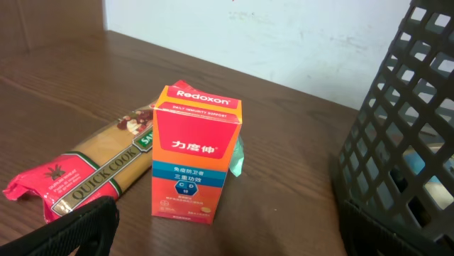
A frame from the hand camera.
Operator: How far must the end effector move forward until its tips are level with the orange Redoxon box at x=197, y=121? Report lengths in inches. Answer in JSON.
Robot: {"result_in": 3.6}
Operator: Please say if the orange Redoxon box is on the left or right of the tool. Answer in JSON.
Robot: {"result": "left"}
